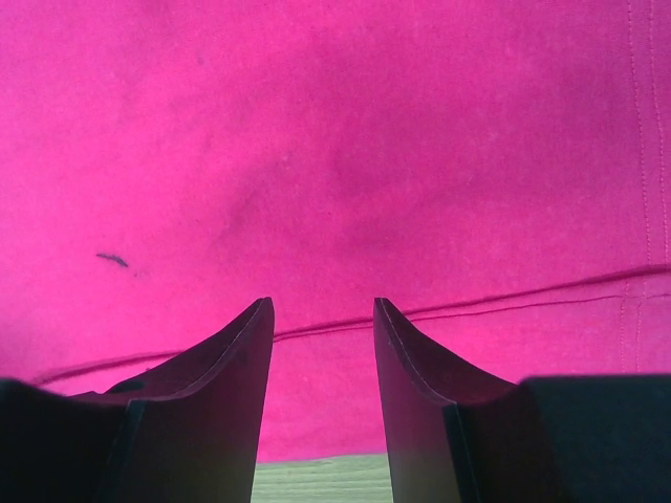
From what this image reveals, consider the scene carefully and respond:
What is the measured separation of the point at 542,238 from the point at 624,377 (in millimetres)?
166

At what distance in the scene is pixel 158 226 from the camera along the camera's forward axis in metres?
0.220

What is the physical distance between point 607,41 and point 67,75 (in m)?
0.230

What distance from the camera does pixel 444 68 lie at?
0.162 metres

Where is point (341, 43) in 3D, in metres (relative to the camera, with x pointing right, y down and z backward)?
(0.001, -0.085, -0.165)

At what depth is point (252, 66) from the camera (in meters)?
0.175

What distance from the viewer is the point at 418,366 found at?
85 mm

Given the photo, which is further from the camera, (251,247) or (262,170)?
(251,247)

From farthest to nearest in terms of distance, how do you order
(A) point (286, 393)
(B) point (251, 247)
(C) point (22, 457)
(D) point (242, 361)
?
1. (A) point (286, 393)
2. (B) point (251, 247)
3. (D) point (242, 361)
4. (C) point (22, 457)

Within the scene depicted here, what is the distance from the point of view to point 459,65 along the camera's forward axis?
16.1 centimetres

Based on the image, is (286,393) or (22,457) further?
(286,393)

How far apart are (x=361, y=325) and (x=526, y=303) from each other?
0.276ft

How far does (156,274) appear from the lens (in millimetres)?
234

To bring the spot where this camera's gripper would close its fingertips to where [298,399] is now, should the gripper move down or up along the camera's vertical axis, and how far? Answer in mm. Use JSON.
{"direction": "down", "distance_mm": 71}

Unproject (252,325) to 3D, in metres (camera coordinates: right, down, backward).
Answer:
(-0.024, 0.020, -0.116)

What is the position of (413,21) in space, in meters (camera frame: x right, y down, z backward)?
(0.029, -0.089, -0.157)

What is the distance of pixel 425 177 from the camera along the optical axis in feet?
0.600

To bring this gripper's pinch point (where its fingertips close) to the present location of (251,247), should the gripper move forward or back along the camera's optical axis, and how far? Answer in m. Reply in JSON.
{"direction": "forward", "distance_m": 0.066}

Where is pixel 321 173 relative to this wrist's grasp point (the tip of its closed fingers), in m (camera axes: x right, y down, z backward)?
(-0.002, -0.057, -0.042)

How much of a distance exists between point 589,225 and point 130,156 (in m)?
0.219

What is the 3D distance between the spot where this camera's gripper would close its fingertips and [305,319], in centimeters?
8.2

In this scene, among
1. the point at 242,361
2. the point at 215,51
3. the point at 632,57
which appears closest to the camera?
the point at 242,361

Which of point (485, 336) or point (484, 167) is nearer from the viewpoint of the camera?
point (484, 167)

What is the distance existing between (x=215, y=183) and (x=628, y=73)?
0.588 ft

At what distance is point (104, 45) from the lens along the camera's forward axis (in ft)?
0.599

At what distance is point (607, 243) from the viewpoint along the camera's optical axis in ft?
0.592

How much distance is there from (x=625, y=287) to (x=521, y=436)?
18.5 centimetres
